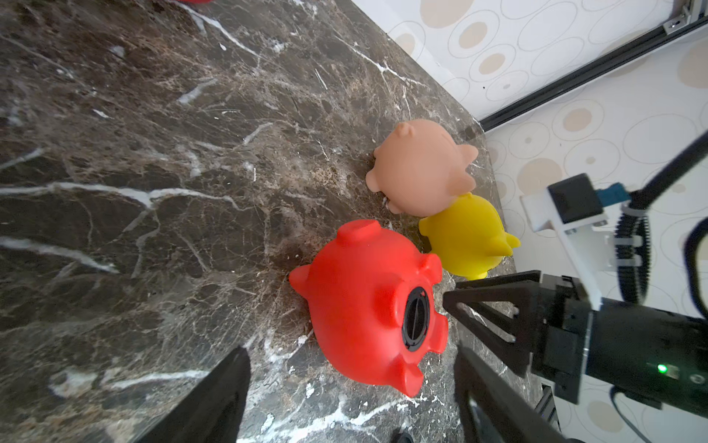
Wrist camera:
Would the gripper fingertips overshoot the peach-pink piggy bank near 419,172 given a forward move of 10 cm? No
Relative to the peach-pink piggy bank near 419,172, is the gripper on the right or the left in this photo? Left
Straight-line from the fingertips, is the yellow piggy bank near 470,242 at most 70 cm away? Yes
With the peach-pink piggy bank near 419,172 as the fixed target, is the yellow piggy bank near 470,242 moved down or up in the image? Up
